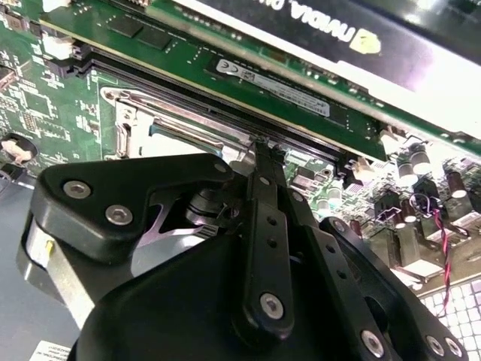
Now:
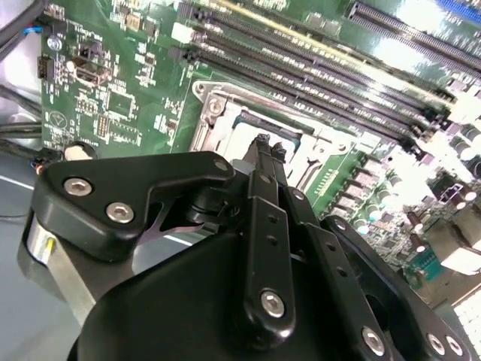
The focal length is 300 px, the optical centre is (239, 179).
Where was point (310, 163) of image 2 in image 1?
hidden
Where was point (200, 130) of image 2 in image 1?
[119, 136]
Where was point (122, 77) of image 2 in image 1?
[29, 78]
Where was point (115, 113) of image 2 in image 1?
[36, 112]
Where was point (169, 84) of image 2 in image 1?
[77, 88]
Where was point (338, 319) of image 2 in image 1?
on the gripper
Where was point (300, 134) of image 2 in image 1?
[221, 145]
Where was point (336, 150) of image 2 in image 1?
hidden
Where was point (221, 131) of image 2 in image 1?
[139, 139]
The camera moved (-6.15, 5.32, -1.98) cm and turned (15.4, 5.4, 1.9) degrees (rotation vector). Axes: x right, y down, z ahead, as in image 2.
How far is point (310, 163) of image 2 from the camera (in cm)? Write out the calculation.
Same point in image 1: hidden, so can't triangulate
Estimated depth ≈ 19.1 cm
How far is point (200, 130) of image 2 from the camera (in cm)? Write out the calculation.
Same point in image 1: (119, 136)
Lens distortion: small
Corrected for the turn = (119, 136) rotated by (-15.4, -5.4, -1.9) degrees = (85, 222)
Disparity in x = 85 − 200 = -115 px
Pixels from centre = 85 − 239 = -154 px
Depth = (focal length × move right − pixels from centre × move ahead) ÷ disparity = (300 × (-6.15) − (-154) × (-1.98)) ÷ (-115) = (-1845 − 304.92) ÷ (-115) = -2149.92 ÷ (-115) = 18.7 cm
